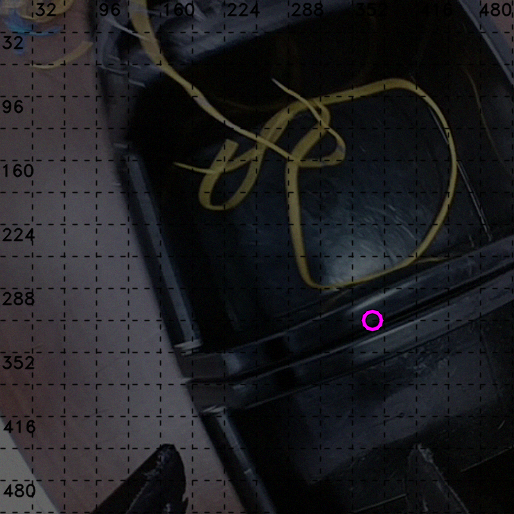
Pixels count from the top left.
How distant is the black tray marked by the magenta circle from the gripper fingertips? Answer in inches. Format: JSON {"result_in": 1.9}
